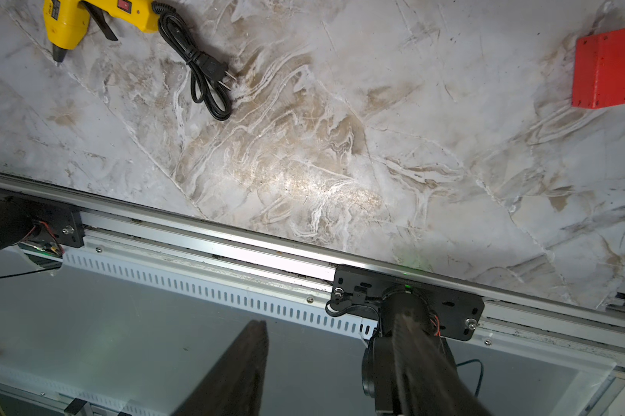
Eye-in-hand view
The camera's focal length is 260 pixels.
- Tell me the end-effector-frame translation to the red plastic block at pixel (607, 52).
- 9.0 in to the right, 3.4 in up and 7.0 in forward
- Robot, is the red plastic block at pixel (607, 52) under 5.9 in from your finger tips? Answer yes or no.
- no
